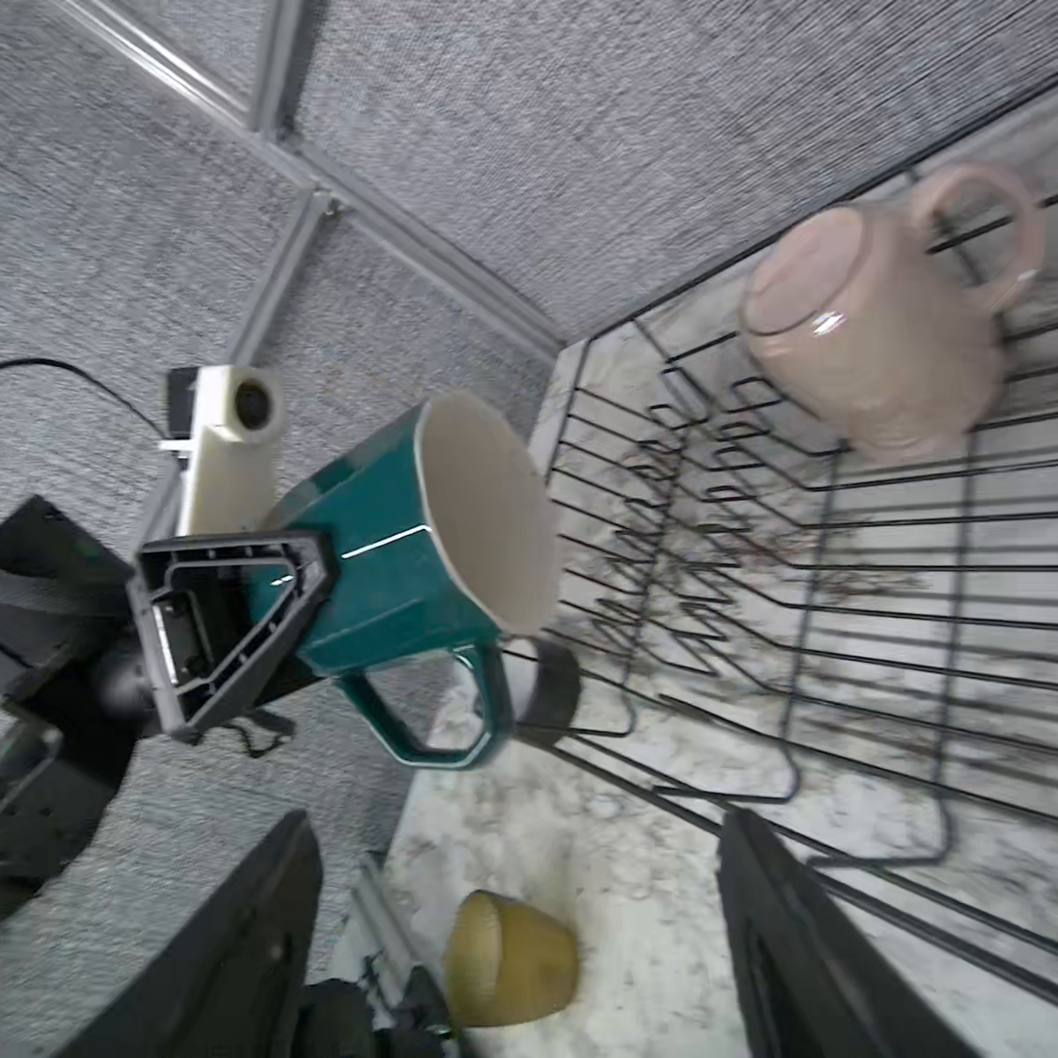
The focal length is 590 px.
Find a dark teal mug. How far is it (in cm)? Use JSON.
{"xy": [428, 504], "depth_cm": 18.3}
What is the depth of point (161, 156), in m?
0.71
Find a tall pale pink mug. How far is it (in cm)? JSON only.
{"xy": [869, 336], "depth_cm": 28.5}
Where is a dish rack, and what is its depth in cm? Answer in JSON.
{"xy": [1052, 641], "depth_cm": 28.0}
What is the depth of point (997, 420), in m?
0.34
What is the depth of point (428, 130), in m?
0.69
